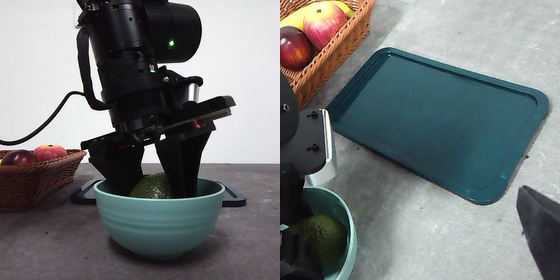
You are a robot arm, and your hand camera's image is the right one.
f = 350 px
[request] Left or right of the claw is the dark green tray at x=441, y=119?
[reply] Right.
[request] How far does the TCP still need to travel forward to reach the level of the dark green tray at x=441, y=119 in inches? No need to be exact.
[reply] 12 in.
